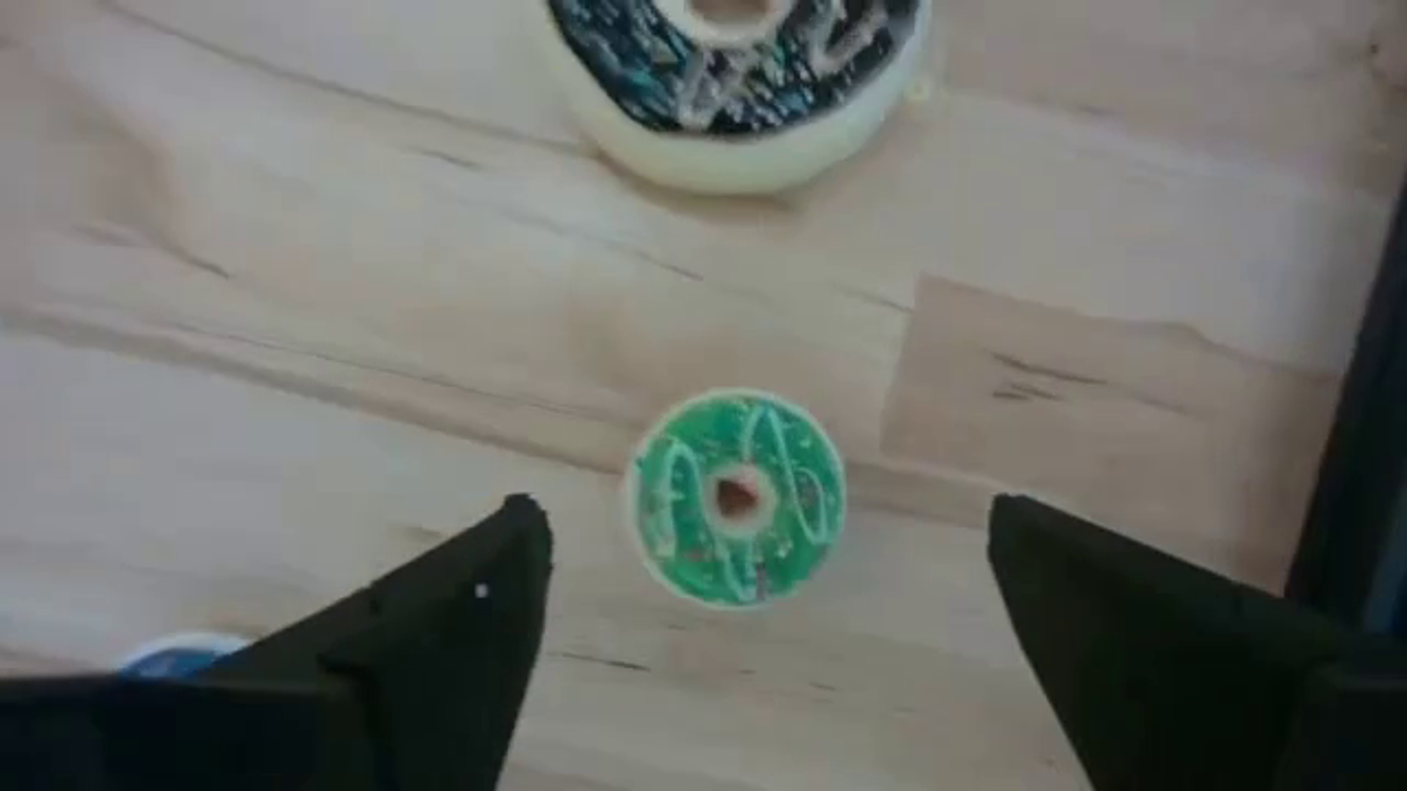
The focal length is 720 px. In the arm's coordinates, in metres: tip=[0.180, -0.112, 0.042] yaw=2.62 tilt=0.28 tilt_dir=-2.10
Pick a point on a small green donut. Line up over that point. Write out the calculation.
Small green donut: at (739, 495)
Going straight down, the gripper lands at: (753, 470)
Offset right in the image ≈ -0.003 m
Offset up in the image ≈ -0.005 m
Image right, in the arm's axes = (cos(yaw), sin(yaw)) = (cos(2.62), sin(2.62)) = (-0.867, 0.498)
Image up, in the arm's axes = (-sin(yaw), cos(yaw)) = (-0.498, -0.867)
Move = offset right × image right + offset up × image up = -0.003 × (-0.867, 0.498) + (-0.005) × (-0.498, -0.867) = (0.005, 0.003) m
Goal = tip + move = (0.180, -0.112) + (0.005, 0.003) = (0.185, -0.109) m
Length of the move = √(0.005² + 0.003²) = 0.006 m
Lined up before moving (within 0.02 m)? 0.006 < 0.02, so yes
